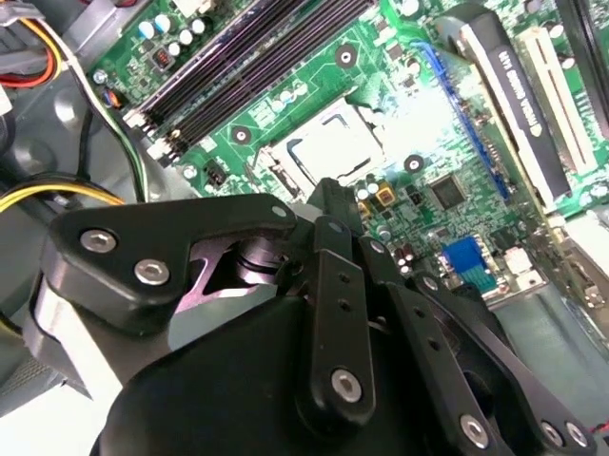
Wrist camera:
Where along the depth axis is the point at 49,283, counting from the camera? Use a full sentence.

The distance from the camera to the point at 49,283 is 72 millimetres.

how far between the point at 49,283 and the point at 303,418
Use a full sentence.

The straight-line distance between the point at 49,283 and the point at 303,418 is 54 millimetres.

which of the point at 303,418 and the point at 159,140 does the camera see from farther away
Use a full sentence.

Of the point at 303,418 and the point at 159,140, the one sitting further away is the point at 159,140.

